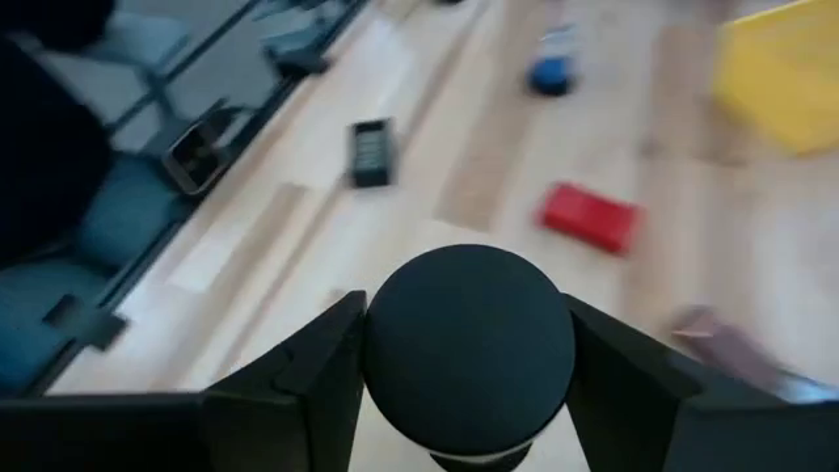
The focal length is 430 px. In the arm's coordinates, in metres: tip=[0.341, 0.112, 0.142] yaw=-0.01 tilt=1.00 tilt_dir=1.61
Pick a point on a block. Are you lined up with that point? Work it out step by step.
Block: pixel (581, 214)
Spot straight below the gripper: (461, 309)
Gap right in the picture ≈ 0.090 m
Gap up in the picture ≈ 0.137 m
Picture right, in the arm's axes = (cos(yaw), sin(yaw)) = (cos(-0.01), sin(-0.01)) = (1.000, -0.010)
Picture up, in the arm's axes = (-sin(yaw), cos(yaw)) = (0.010, 1.000)
Move = gap right × picture right + gap up × picture up = 0.090 × (1.000, -0.010) + 0.137 × (0.010, 1.000) = (0.091, 0.136) m
New position = tip + move = (0.341, 0.112) + (0.091, 0.136) = (0.432, 0.248) m
Distance to move = √(0.091² + 0.136²) = 0.164 m
Lined up (within 0.02 m)? 0.164 ≥ 0.02, so no
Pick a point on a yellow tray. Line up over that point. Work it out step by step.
Yellow tray: pixel (776, 84)
Spot straight below the gripper: (461, 309)
Gap right in the picture ≈ 0.240 m
Gap up in the picture ≈ 0.221 m
Picture right, in the arm's axes = (cos(yaw), sin(yaw)) = (cos(-0.01), sin(-0.01)) = (1.000, -0.010)
Picture up, in the arm's axes = (-sin(yaw), cos(yaw)) = (0.010, 1.000)
Move = gap right × picture right + gap up × picture up = 0.240 × (1.000, -0.010) + 0.221 × (0.010, 1.000) = (0.242, 0.219) m
New position = tip + move = (0.341, 0.112) + (0.242, 0.219) = (0.583, 0.331) m
Distance to move = √(0.242² + 0.219²) = 0.326 m
Lined up to begin with (within 0.02 m)? 0.326 ≥ 0.02, so no
